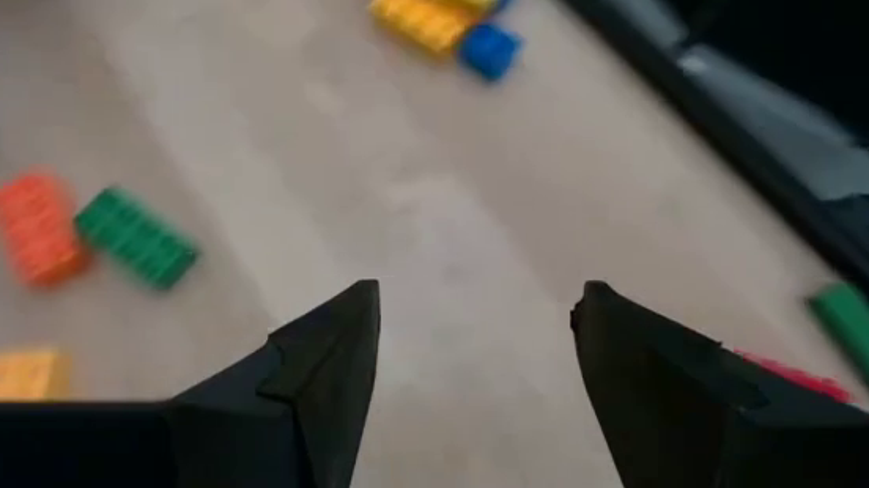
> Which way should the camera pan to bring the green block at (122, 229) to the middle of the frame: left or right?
left
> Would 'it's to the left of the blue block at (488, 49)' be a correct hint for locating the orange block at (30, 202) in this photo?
yes
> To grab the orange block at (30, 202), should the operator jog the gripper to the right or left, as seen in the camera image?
left
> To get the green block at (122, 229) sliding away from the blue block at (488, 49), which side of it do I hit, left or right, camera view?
right
